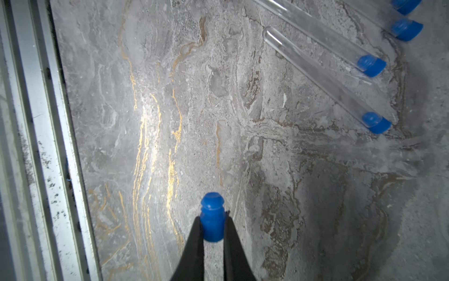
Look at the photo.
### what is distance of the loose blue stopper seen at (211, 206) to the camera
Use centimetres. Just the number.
9

